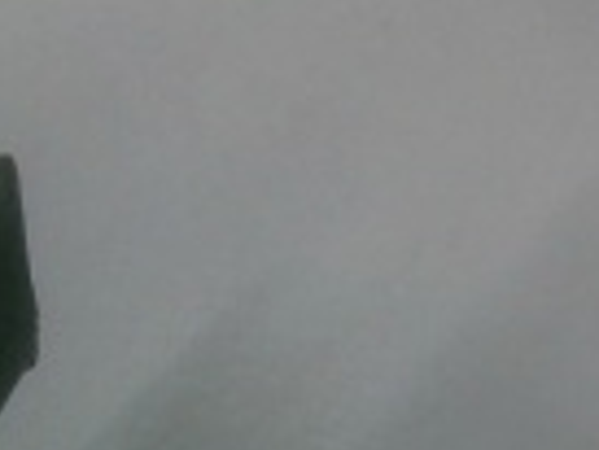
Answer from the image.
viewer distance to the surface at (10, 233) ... 9.0 cm.
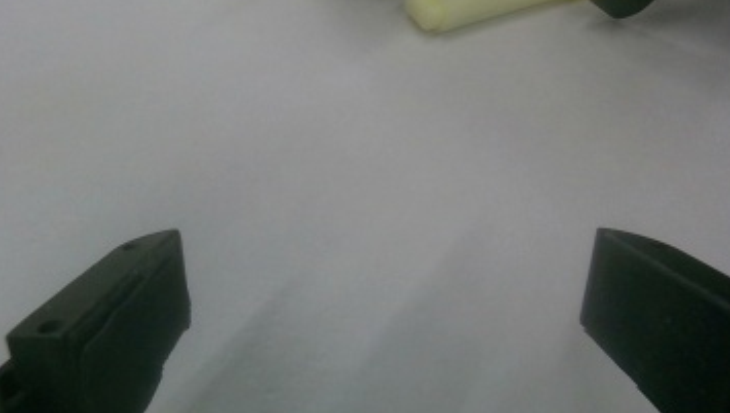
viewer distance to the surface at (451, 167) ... 16.2 cm.
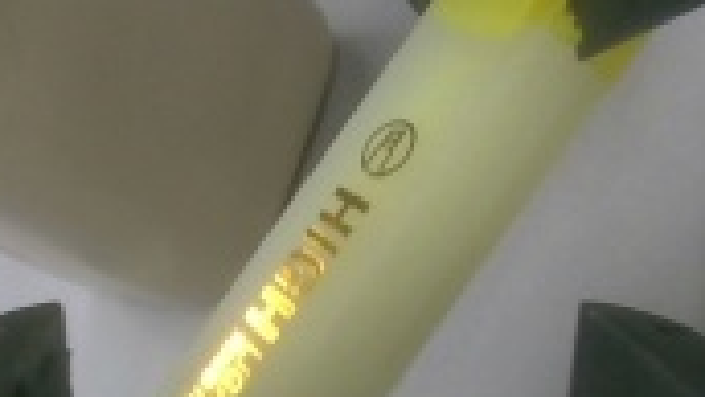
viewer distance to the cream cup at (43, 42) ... 15.6 cm.
